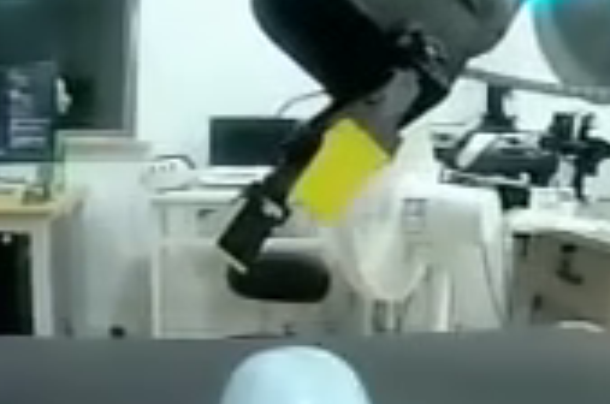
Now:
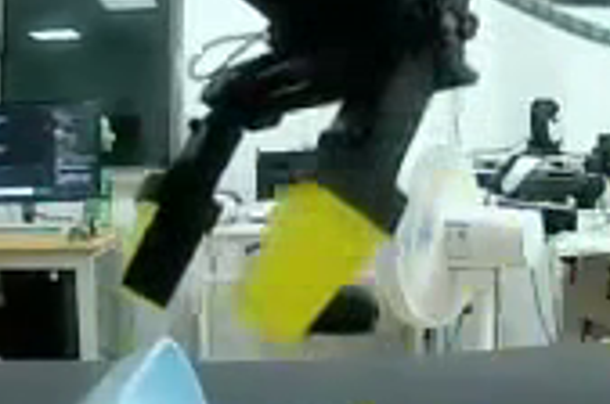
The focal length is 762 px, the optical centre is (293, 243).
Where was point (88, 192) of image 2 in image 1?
[42, 155]
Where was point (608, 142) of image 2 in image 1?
[563, 121]
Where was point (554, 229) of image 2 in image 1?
[508, 205]
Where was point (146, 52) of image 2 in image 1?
[99, 11]
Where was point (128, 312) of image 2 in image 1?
[78, 274]
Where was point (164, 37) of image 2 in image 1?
out of view
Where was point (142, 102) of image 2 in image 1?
[95, 63]
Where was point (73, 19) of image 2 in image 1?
out of view
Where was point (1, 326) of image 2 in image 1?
out of view
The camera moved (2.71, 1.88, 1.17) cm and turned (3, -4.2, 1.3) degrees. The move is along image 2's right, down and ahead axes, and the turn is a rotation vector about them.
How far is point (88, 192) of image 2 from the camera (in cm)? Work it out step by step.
In image 1: (42, 155)
Lens distortion: too large to triangulate
Depth by eye: about 231.1 cm
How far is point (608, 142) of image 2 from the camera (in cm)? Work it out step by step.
In image 1: (563, 121)
Lens distortion: too large to triangulate
Depth by eye: about 176.9 cm
